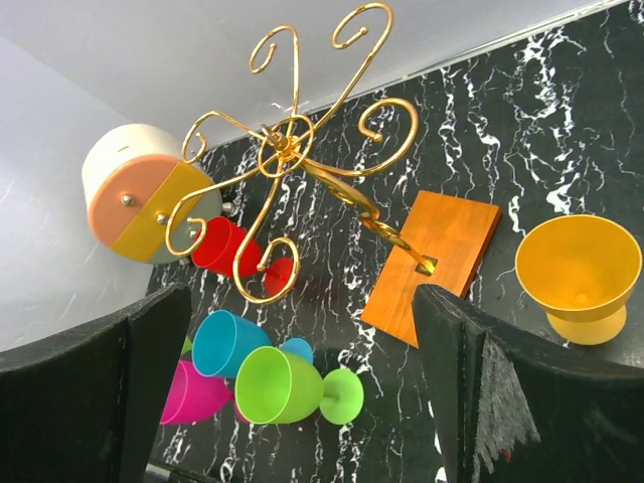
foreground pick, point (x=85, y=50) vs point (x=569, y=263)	Point (x=569, y=263)
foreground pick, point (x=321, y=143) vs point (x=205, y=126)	Point (x=321, y=143)
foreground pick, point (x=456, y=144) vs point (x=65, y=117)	Point (x=456, y=144)
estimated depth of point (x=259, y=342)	52.1 cm
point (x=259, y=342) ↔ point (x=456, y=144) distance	41.2 cm
